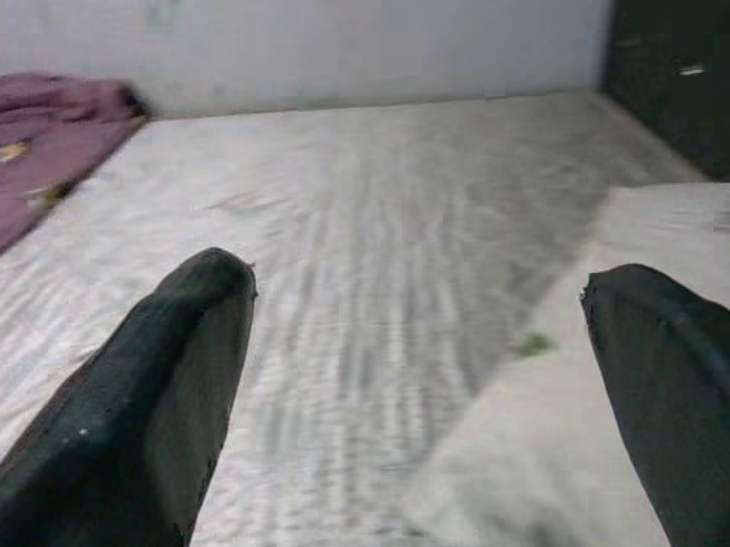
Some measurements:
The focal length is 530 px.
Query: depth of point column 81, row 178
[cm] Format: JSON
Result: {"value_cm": 116.6}
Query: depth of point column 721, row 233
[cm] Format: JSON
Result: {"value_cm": 52.8}
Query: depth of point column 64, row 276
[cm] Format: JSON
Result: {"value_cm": 86.9}
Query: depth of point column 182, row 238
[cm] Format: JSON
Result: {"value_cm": 92.7}
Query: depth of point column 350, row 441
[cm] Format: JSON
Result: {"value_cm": 55.8}
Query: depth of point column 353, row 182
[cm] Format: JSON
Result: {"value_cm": 104.4}
